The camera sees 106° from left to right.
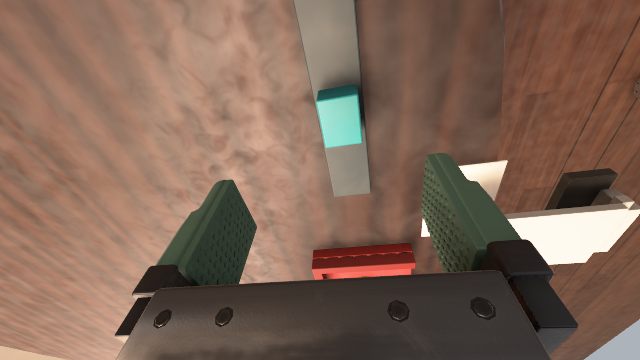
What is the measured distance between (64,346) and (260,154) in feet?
3.618

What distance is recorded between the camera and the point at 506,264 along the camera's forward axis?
65 millimetres

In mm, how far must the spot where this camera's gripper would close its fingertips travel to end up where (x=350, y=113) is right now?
118

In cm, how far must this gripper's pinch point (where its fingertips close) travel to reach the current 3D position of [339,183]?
18.5

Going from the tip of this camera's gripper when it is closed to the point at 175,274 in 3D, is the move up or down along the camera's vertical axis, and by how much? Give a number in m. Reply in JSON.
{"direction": "down", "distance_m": 0.025}

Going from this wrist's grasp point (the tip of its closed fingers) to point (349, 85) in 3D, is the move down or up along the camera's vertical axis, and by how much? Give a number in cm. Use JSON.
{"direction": "up", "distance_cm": 9.9}

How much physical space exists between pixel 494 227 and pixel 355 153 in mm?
216

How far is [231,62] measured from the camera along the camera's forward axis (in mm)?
238

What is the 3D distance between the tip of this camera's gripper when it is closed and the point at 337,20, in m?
0.161

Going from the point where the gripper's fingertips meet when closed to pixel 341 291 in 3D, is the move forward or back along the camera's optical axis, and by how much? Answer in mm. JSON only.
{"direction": "back", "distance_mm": 69}

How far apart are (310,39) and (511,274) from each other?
0.721 ft

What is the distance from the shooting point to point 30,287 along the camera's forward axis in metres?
0.559

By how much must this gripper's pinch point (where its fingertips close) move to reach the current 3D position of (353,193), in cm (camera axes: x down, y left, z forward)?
(1.0, -3.9, 19.3)

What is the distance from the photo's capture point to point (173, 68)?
244mm

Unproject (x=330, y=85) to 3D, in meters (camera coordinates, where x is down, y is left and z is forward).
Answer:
(-0.092, -0.010, 0.239)

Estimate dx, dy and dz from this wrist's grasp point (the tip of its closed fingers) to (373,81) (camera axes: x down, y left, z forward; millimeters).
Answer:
(-106, -48, 111)

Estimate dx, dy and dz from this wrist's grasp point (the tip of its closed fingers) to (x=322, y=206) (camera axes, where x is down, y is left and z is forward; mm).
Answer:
(30, 2, 222)

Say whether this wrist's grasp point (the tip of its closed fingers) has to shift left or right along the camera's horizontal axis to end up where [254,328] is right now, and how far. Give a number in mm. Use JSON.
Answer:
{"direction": "left", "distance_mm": 21}

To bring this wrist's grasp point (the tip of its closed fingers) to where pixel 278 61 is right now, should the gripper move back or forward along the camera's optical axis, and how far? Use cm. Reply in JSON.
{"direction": "forward", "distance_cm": 10.4}

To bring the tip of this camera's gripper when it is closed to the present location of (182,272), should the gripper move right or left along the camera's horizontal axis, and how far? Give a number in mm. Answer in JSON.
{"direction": "left", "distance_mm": 54}
